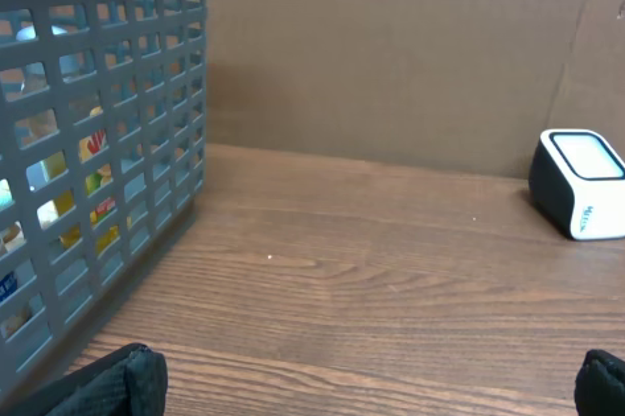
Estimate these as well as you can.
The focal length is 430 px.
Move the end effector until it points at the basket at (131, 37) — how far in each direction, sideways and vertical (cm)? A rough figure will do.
15 cm left / 6 cm up
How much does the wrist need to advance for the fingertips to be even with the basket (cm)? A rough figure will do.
21 cm
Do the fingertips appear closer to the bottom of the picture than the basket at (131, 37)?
yes
